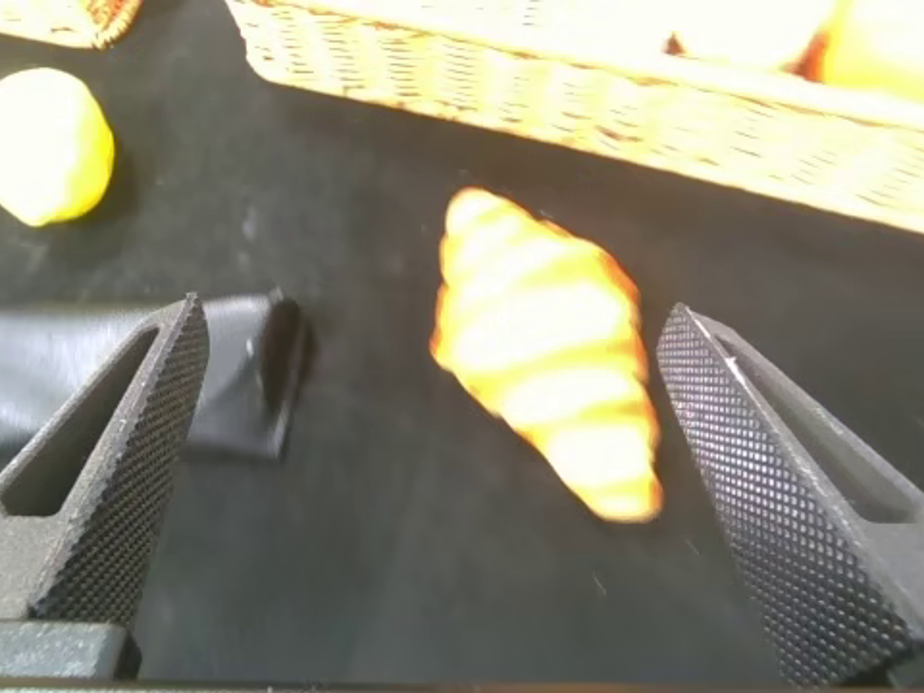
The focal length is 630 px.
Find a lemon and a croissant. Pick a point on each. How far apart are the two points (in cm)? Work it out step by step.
Lemon: at (41, 135), depth: about 30.7 cm
Croissant: at (538, 345), depth: about 24.0 cm
Gap in the image plane: about 25.1 cm
Depth gap = 30.7 - 24.0 = 6.7 cm
Total distance = sqrt(gap in the image plane^2 + depth gap^2) = sqrt(25.1^2 + 6.7^2) = 26.0 cm
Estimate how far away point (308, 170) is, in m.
0.33
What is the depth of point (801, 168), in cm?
26.2
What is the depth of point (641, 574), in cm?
25.0
